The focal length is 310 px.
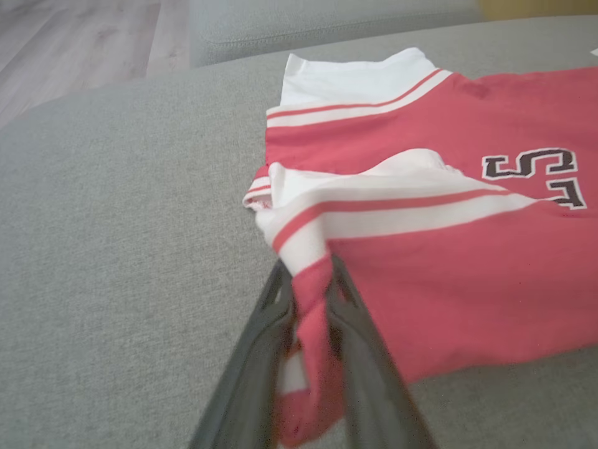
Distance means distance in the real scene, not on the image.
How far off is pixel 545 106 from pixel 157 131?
31.3cm

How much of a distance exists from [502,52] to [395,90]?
0.496ft

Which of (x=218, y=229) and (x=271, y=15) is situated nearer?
(x=218, y=229)

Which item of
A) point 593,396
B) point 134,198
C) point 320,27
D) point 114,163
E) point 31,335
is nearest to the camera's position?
point 593,396

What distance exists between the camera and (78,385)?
0.463ft

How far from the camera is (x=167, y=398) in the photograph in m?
0.135

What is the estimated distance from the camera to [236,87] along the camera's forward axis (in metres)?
0.303

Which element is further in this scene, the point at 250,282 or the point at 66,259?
the point at 66,259

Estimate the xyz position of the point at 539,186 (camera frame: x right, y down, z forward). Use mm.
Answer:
(150, -24, 183)

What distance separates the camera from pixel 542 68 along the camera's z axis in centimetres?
27.2

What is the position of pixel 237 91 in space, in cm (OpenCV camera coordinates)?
(-5.8, -12.6, 29.6)

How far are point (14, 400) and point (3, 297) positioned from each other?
66 millimetres

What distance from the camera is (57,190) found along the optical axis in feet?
0.755

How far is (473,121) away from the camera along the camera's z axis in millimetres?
221

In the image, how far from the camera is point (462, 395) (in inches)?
5.05

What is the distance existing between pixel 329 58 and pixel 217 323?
11.51 inches

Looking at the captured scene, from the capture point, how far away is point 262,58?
357mm

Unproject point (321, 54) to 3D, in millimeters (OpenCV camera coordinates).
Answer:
(24, -184, 335)

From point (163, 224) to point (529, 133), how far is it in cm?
25.7

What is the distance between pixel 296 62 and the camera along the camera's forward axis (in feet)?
1.009

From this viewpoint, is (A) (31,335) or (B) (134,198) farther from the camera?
(B) (134,198)

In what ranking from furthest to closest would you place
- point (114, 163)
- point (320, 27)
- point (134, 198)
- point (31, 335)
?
point (320, 27)
point (114, 163)
point (134, 198)
point (31, 335)

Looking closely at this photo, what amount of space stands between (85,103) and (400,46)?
0.348 m
